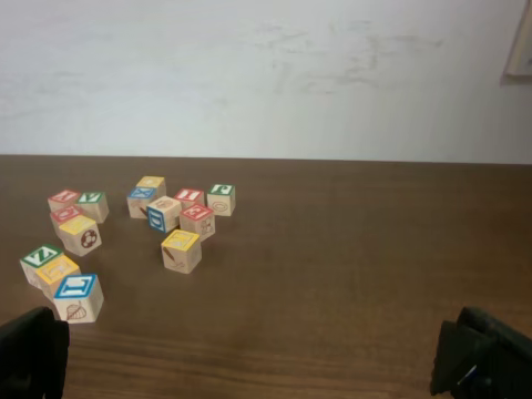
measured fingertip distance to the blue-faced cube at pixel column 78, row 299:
25 cm
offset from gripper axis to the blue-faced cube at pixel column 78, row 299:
left 13 cm; down 13 cm
